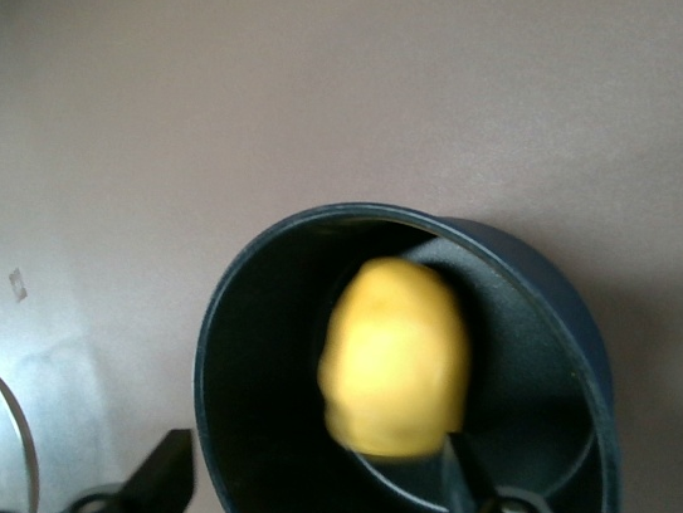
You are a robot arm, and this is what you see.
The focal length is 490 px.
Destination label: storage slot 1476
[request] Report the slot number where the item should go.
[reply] Slot 1476
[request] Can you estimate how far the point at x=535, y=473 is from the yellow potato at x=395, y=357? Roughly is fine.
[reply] About 9 centimetres.
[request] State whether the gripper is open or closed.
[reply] The gripper is open, with its two fingers spread apart.
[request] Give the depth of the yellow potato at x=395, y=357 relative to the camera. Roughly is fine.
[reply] About 20 centimetres.
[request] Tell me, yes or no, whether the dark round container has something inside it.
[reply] Yes, there is a yellow object inside it.
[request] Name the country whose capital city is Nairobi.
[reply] Nairobi is the capital of Kenya.
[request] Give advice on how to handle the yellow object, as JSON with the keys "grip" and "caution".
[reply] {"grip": "close gently around its sides", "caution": "avoid squeezing hard or bumping the container's rim when lifting"}
